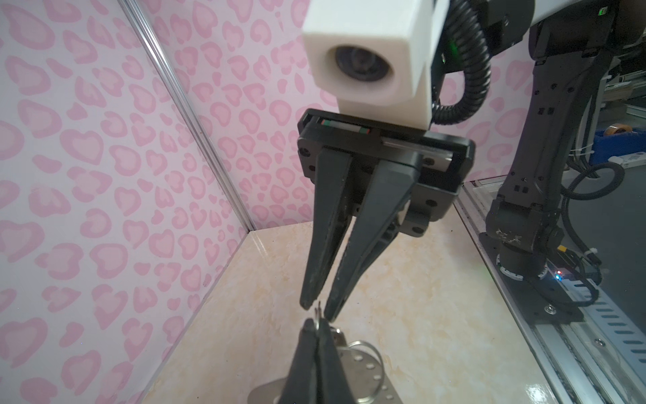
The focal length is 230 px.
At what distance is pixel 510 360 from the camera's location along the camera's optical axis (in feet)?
1.079

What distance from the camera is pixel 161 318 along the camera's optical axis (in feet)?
1.865

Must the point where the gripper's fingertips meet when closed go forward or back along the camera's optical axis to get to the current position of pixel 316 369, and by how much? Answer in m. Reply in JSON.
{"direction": "back", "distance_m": 0.026}

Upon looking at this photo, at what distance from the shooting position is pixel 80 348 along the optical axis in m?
0.426

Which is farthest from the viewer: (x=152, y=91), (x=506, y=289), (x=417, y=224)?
(x=152, y=91)

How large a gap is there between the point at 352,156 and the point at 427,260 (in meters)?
0.479

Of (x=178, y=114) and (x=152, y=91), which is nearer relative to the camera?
(x=152, y=91)

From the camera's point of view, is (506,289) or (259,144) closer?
(506,289)

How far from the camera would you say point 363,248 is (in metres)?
0.111

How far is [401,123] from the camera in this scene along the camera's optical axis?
125mm

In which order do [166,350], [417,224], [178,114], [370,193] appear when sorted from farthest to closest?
1. [178,114]
2. [166,350]
3. [417,224]
4. [370,193]

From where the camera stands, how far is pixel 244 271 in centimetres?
70.6

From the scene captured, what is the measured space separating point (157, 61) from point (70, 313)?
62.8cm

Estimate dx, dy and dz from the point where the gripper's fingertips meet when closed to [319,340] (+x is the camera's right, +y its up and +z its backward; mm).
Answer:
(3, 5, 15)

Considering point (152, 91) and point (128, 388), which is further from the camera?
point (152, 91)

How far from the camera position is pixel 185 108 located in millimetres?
724

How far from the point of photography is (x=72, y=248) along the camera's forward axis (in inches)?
17.36

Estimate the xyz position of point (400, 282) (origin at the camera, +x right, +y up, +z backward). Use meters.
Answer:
(0.187, -0.164, -0.491)

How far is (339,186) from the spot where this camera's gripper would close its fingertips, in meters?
0.067

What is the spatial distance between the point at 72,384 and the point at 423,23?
26.81 inches

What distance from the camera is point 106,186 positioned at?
512 millimetres

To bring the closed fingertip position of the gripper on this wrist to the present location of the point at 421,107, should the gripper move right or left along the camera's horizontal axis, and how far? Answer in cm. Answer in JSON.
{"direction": "right", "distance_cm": 5.0}

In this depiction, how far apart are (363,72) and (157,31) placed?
0.857 meters

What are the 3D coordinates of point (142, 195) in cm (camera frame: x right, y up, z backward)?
(-43.9, 1.6, -57.9)

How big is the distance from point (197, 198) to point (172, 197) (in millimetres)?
86

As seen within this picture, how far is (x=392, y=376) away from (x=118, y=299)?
57.2 cm

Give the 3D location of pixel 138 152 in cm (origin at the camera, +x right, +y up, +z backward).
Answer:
(-45.7, 12.1, -58.8)
